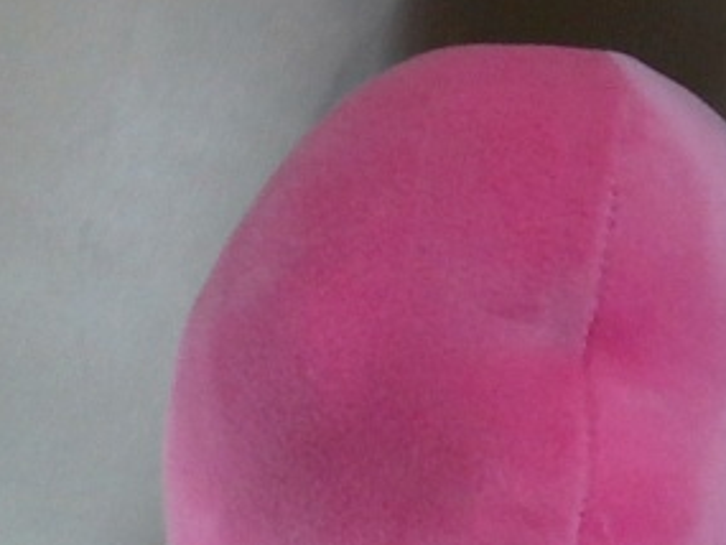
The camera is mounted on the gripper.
**Question:** How far would I have to move to get from the point at (268, 378) to the pink toy at (503, 416) in a straight line? No need to be exact.
**Answer:** 4 cm

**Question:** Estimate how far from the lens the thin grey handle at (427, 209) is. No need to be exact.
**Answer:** No thin grey handle in this image

**Question:** Any idea how far the point at (701, 169) is from the point at (579, 77)? No need to be exact.
**Answer:** 3 cm

**Question:** Distance, the point at (67, 47) to the point at (296, 436)? No need to be exact.
**Answer:** 20 cm

